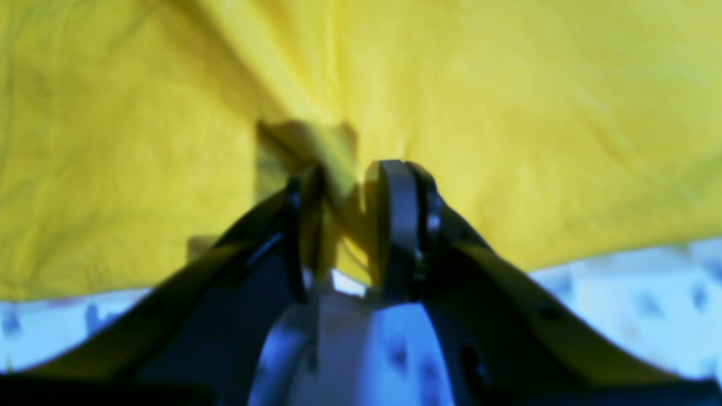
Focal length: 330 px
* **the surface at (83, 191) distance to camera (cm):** 12.7
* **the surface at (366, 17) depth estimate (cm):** 12.6
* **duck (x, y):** not found
